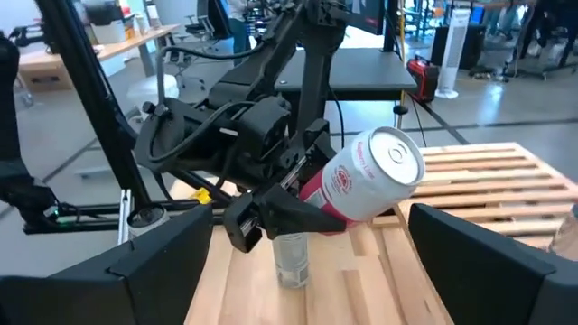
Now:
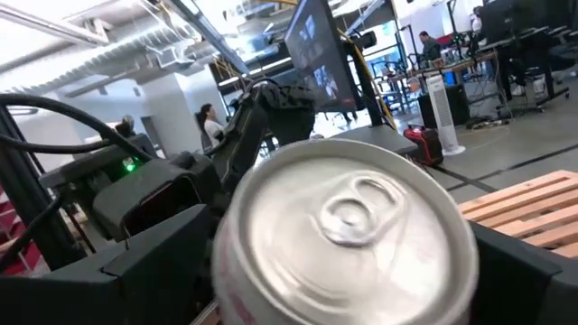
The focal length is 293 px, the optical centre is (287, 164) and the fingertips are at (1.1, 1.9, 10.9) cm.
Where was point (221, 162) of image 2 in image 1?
[255, 64]
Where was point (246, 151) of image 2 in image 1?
[277, 58]
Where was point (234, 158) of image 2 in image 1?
[267, 64]
